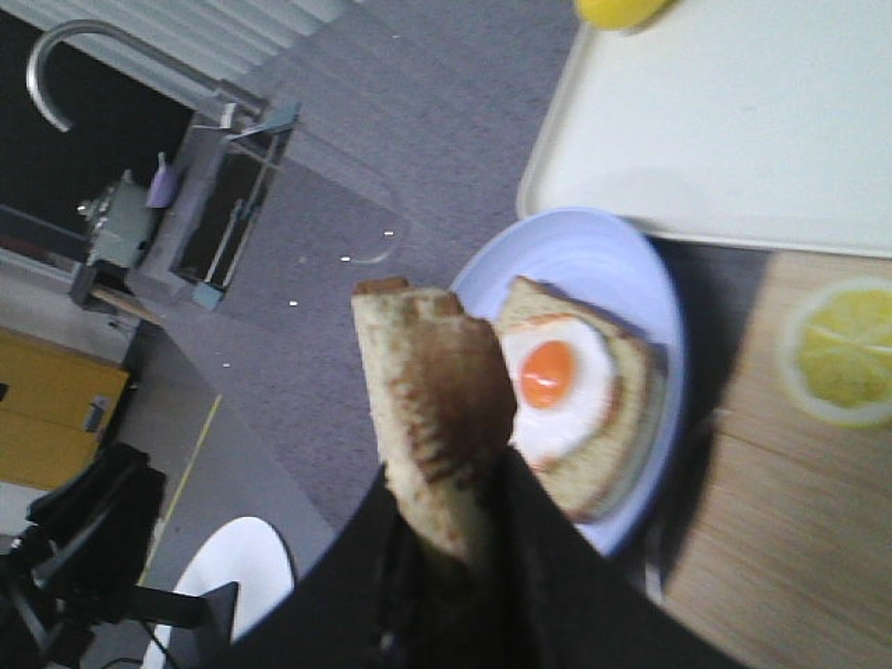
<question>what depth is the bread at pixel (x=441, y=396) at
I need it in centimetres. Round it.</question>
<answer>9cm</answer>
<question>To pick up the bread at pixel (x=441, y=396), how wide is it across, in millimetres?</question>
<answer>20mm</answer>
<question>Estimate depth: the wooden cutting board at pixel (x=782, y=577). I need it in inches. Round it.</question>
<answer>10in</answer>
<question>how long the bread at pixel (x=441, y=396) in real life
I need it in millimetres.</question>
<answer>43mm</answer>
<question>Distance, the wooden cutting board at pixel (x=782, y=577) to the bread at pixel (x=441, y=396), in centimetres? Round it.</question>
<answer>22cm</answer>
